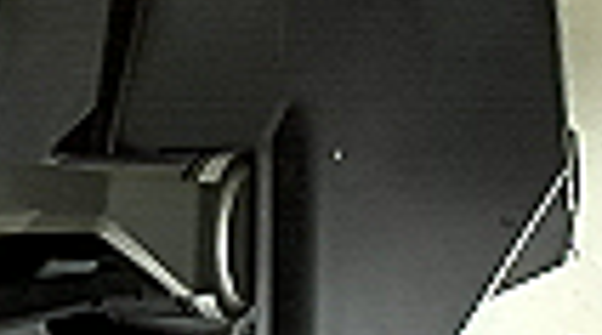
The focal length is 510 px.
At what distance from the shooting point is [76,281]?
11.81 inches

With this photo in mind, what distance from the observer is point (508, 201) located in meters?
0.379

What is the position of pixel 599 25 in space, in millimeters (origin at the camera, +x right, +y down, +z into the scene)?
(366, -174, 603)

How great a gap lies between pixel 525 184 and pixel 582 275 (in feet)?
0.973

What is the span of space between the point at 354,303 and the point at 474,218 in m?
0.110

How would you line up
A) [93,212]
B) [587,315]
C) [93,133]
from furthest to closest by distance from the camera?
[587,315] → [93,133] → [93,212]

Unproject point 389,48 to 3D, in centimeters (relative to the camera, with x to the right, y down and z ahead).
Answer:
(7.3, -10.0, 41.8)

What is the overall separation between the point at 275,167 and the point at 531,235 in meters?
0.206

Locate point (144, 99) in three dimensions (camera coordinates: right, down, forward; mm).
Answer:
(-156, -69, 520)

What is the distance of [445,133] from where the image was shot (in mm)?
398

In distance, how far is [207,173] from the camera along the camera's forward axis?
36.4 cm

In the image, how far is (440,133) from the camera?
1.309 feet

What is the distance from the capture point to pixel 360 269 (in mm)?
397

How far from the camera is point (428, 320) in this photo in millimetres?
380

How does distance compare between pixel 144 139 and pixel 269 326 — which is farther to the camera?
pixel 144 139

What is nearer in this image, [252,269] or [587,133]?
[252,269]

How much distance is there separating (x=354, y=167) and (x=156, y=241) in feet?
0.544

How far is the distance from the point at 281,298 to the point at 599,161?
0.432m

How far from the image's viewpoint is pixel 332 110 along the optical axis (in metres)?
0.421

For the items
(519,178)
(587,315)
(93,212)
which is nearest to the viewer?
(93,212)

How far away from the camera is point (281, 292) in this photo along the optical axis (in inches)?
15.95

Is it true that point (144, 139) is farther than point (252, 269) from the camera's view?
Yes

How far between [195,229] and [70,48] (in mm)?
292
